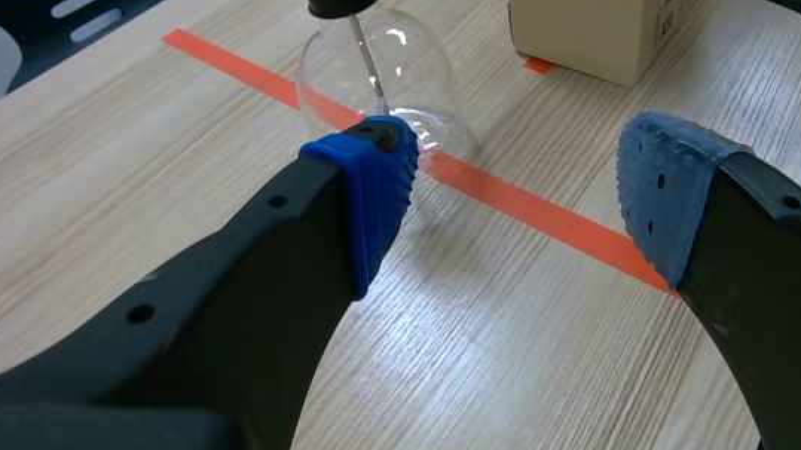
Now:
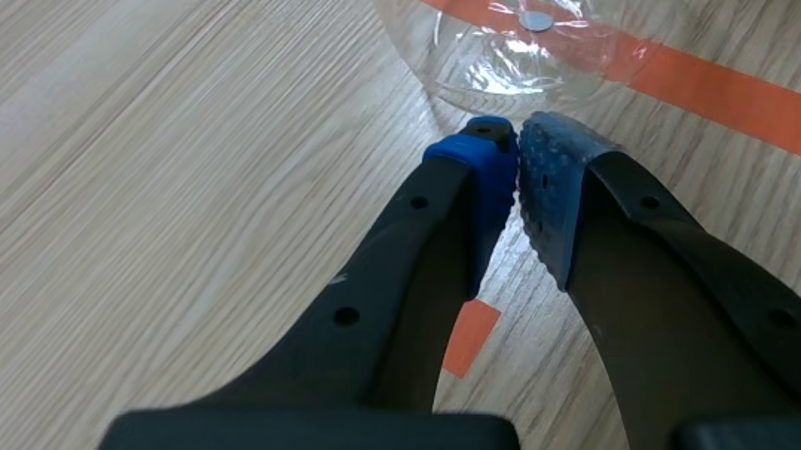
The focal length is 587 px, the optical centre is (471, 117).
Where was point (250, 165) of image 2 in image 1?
[227, 212]
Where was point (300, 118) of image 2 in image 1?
[260, 187]
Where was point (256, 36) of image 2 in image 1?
[238, 141]
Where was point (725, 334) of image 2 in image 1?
on the gripper
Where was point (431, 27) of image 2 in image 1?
hidden
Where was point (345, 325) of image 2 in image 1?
on the gripper
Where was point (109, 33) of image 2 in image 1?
[141, 132]
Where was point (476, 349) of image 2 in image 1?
hidden
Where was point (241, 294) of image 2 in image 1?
hidden
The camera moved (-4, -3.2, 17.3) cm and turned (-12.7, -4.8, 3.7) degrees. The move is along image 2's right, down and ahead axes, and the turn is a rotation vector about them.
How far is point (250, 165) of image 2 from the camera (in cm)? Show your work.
Same point in image 1: (227, 212)
Lens distortion: small
Corrected for the turn = (227, 212) rotated by (12.7, 4.8, -3.7) degrees = (288, 93)
Disparity in y = 93 − 165 = -72 px
Pixels from centre = 93 − 117 = -24 px
Depth = (focal length × move down − pixels from centre × move ahead) ÷ disparity = (587 × (-3.2) − (-24) × 17.3) ÷ (-72) = (-1878.4 − (-415.2)) ÷ (-72) = -1463.2 ÷ (-72) = 20.3 cm
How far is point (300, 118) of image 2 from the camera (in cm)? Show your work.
Same point in image 1: (260, 187)
Lens distortion: small
Corrected for the turn = (260, 187) rotated by (12.7, 4.8, -3.7) degrees = (316, 68)
Disparity in y = 68 − 118 = -50 px
Pixels from centre = 68 − 117 = -49 px
Depth = (focal length × move down − pixels from centre × move ahead) ÷ disparity = (587 × (-3.2) − (-49) × 17.3) ÷ (-50) = (-1878.4 − (-847.7)) ÷ (-50) = -1030.7 ÷ (-50) = 20.6 cm
